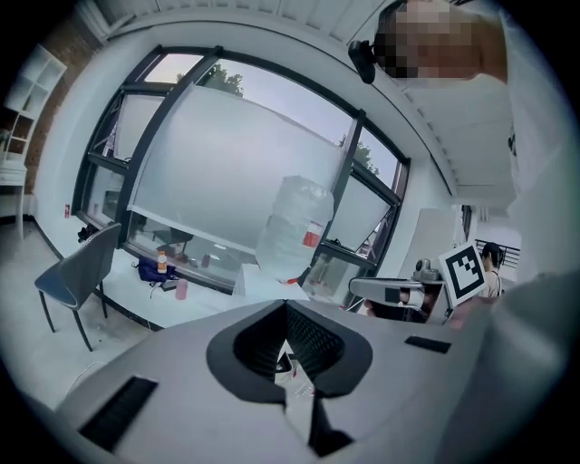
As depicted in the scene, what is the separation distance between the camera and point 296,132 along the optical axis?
1.05m

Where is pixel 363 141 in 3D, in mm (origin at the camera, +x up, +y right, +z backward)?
(1038, 866, -1280)

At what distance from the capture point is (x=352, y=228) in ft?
4.67

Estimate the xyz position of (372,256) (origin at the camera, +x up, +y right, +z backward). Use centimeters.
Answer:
(-30.4, 103.7, -152.5)

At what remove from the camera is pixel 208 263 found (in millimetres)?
1086

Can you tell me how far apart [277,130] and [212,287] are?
143.6cm

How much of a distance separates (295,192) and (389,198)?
4.707 feet

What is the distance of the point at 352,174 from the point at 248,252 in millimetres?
1205

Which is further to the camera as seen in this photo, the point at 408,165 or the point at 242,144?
the point at 408,165

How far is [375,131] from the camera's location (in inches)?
49.22

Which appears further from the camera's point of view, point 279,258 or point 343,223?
point 343,223

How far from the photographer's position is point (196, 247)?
1.03m

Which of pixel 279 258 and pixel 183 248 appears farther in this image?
pixel 183 248

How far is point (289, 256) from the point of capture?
0.53m

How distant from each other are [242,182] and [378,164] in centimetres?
155.9

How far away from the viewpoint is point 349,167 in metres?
1.14

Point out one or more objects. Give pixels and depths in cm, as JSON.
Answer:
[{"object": "bottle", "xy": [294, 227], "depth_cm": 51.2}]

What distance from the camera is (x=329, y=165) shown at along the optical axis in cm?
116.2
